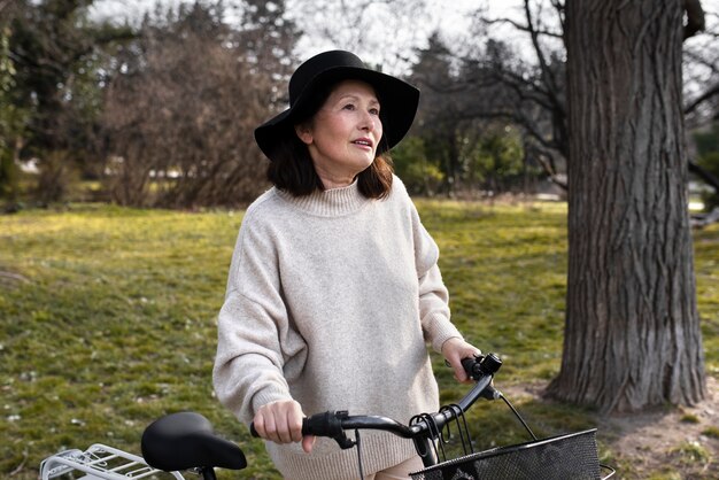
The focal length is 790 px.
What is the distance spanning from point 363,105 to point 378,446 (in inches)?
40.1

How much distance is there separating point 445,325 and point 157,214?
16918 mm

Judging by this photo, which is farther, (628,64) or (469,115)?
(469,115)

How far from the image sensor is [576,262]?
5.23 meters

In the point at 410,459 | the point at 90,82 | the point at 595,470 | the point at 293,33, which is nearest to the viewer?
the point at 595,470

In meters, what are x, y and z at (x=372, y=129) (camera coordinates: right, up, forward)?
(0.04, 0.33, 2.35)

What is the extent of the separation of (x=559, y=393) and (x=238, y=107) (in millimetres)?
15644

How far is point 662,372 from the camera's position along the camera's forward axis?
511 cm

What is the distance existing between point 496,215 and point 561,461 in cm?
1714

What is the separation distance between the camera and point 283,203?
238 cm

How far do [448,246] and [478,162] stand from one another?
334 inches

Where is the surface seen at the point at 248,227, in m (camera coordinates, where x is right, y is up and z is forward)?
(-0.32, 0.04, 2.31)

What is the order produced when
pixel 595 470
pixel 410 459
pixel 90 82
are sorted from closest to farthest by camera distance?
pixel 595 470, pixel 410 459, pixel 90 82

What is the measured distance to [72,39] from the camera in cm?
2320

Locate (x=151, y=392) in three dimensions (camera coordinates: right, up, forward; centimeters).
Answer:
(-168, -123, 640)

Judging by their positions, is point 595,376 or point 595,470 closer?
point 595,470

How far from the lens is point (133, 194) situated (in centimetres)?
2056

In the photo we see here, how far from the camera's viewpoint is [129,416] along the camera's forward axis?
19.2 ft

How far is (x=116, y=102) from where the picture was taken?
21.2 m

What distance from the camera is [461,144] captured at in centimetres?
2114

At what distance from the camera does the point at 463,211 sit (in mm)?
18562

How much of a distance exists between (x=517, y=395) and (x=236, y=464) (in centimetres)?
405

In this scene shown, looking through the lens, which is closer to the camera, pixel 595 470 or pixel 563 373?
pixel 595 470
